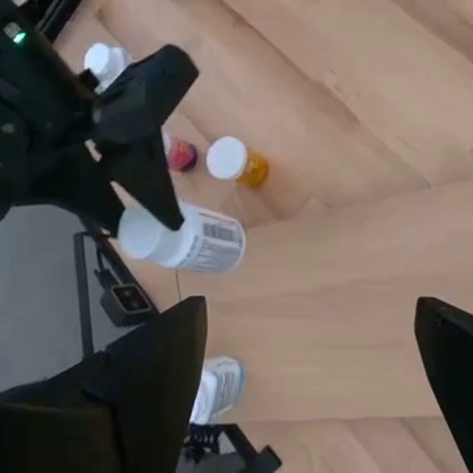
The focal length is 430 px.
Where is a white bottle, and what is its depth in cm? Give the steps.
Position in the image: (204, 248)
Edge pixels: (121, 220), (243, 253)
Apparent span = √((243 − 121)² + (253 − 220)²) = 126 px
Actual span ≈ 9.9 cm
Distance from the camera = focal length × actual span / apparent span = 430 × 9.9 / 126 = 33.8 cm
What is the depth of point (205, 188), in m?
0.526
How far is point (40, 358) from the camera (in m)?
1.807
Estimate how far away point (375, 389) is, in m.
0.382
